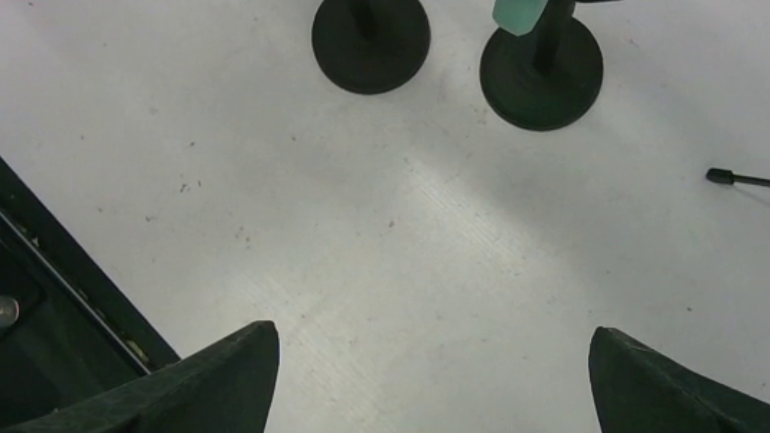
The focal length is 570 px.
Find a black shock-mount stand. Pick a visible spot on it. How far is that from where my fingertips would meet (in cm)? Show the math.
Where the fingertips would meet: pixel (432, 338), depth ≈ 14.9 cm
Black shock-mount stand: pixel (371, 31), depth ≈ 51.4 cm
Ahead = object depth - fingertip depth = 51.4 - 14.9 = 36.5 cm
Right of the fingertips ≈ -6.3 cm
Down from the fingertips ≈ -23.2 cm
Total distance = √(ahead² + right² + down²) = √(36.5² + (-6.3)² + (-23.2)²) = 43.7 cm
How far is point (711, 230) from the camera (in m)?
0.492
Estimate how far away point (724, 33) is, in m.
0.508
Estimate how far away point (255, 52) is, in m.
0.538
